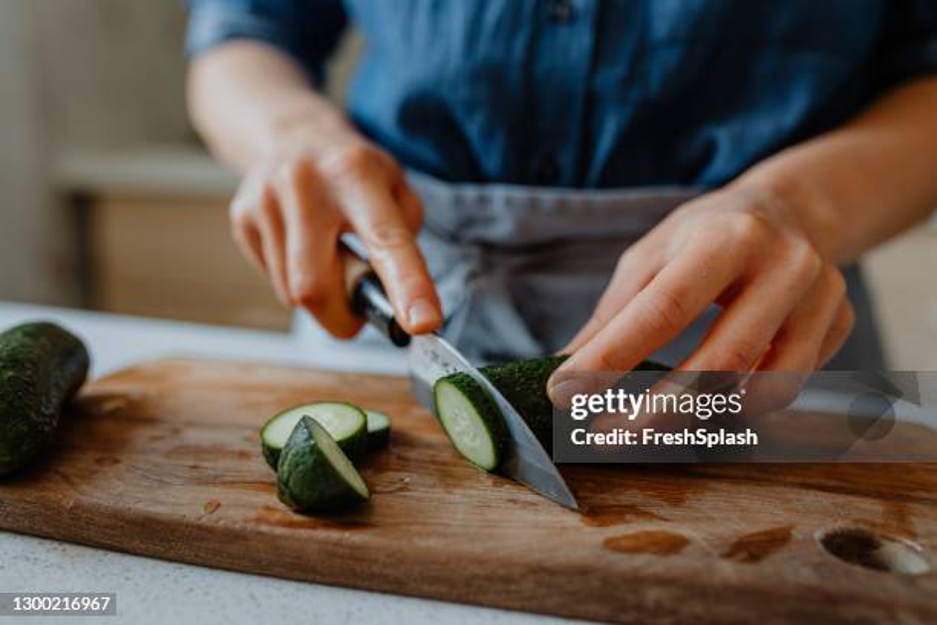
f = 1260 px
need width of the sliced cucumber piece near <483, 411>
[mm] Tell me briefly.
Approximately 39 millimeters.
From the camera's point of view, which is nearer: the gray apron or the sliced cucumber piece near <483, 411>? Tell me briefly.
The sliced cucumber piece is nearer.
Please compute the straight-line distance between the gray apron near <553, 270> and the kitchen knife near <444, 363>. [mm] Tell me briefly.
Roughly 129 millimeters in a straight line.
